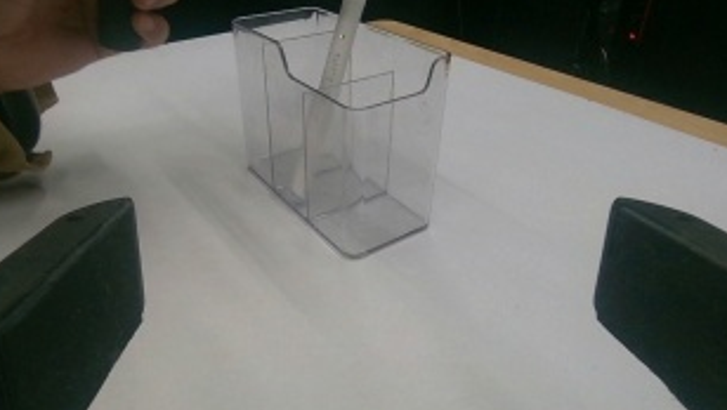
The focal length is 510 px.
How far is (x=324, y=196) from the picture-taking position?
27.1 cm

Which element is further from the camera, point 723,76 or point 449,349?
point 723,76

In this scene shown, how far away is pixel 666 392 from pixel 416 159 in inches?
5.64

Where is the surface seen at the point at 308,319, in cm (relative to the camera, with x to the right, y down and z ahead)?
(-2.6, 5.3, 23.8)

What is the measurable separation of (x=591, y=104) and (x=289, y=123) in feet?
1.015

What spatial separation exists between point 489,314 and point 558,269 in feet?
0.179

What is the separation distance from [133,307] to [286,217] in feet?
0.723

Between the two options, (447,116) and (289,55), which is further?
(447,116)

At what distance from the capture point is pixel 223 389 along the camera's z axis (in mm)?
202

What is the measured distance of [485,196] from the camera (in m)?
0.335

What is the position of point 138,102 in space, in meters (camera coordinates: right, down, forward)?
(-0.205, -0.093, 0.445)

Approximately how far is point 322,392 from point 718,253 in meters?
0.160

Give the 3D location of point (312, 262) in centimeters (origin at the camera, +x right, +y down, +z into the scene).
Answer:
(-2.7, 3.1, 27.3)

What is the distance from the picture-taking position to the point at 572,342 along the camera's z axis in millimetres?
236

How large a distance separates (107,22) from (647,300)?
0.270 meters

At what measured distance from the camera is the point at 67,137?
1.239 feet

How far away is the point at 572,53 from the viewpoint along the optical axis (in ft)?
5.947

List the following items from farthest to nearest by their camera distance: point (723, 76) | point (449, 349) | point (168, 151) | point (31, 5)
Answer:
1. point (723, 76)
2. point (168, 151)
3. point (31, 5)
4. point (449, 349)

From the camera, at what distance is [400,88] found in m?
0.283

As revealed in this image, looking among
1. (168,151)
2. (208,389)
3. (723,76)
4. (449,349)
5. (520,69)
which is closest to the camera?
(208,389)

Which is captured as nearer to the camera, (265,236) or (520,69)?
(265,236)

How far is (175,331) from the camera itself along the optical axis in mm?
225

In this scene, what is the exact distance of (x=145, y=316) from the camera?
0.231 m
